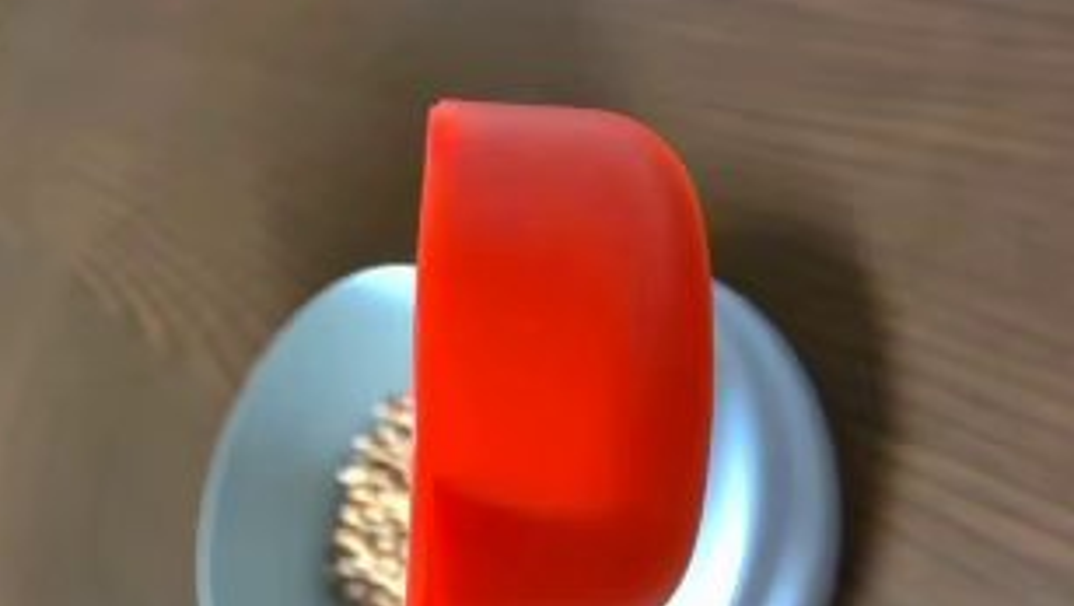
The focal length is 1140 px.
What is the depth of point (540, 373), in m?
0.10
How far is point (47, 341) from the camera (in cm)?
65.0
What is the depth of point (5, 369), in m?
0.68
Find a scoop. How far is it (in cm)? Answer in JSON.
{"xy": [564, 320], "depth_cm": 9.9}
